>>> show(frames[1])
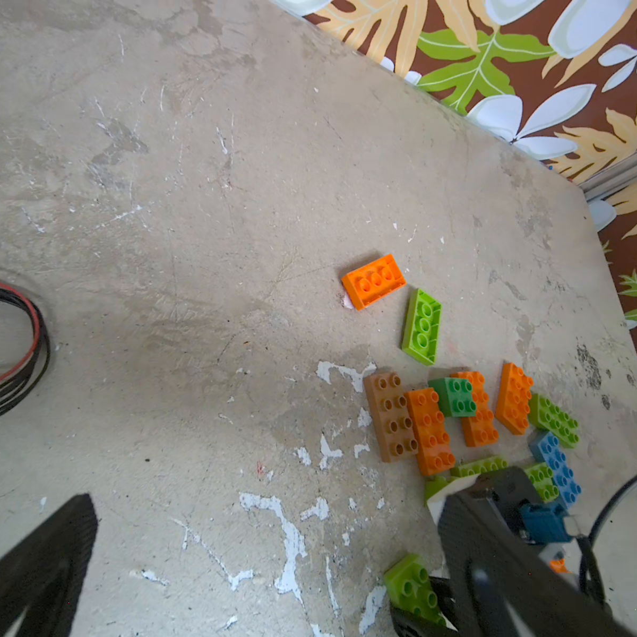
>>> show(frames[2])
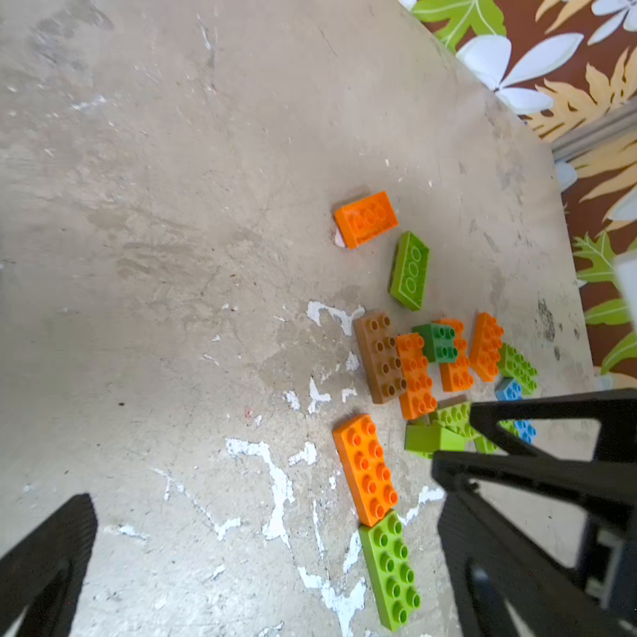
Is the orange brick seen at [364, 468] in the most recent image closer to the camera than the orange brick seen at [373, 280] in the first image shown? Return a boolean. True
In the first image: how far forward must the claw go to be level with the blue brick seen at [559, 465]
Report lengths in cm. 19.9
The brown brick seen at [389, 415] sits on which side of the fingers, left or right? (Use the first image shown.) right
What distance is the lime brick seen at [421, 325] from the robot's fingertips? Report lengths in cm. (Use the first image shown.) 28.9
